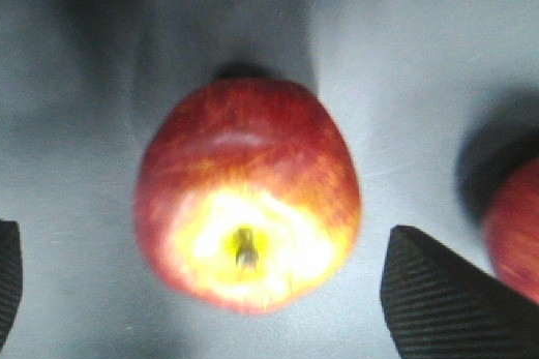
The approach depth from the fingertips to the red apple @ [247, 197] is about 27 mm.
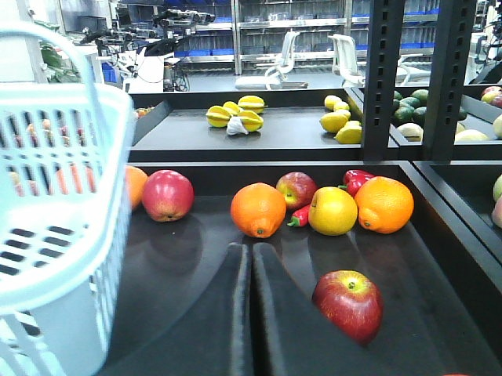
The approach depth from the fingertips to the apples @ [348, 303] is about 234 mm.
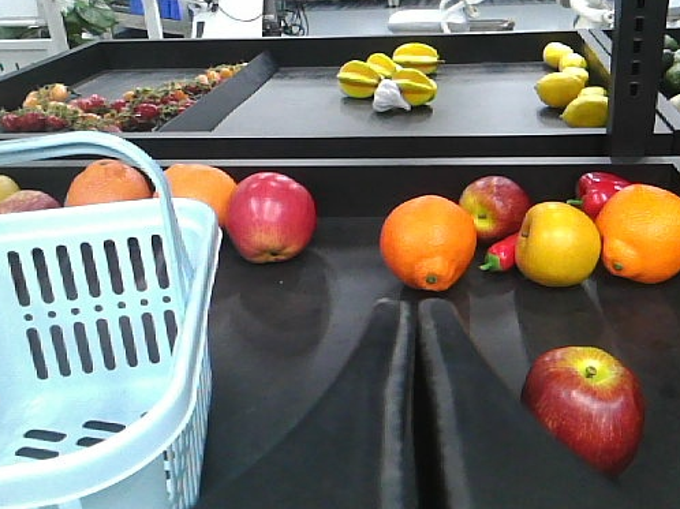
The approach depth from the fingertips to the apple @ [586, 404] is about 235 mm.
